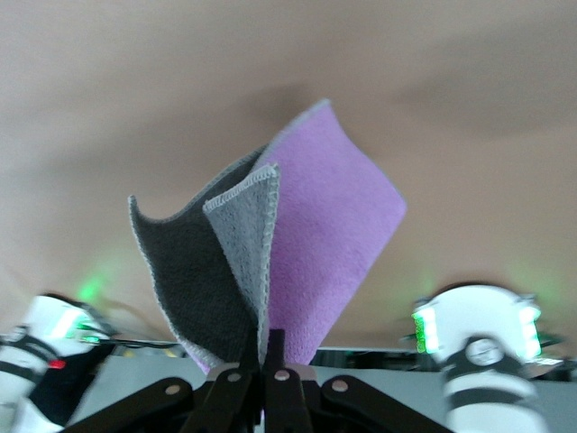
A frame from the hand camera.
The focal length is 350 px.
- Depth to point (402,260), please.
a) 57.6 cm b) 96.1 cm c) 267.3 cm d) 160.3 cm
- a
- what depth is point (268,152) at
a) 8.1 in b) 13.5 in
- a
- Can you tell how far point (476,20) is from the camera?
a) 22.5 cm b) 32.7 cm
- b
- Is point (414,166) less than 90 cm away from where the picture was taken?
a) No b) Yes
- b
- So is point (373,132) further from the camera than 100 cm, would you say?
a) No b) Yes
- a
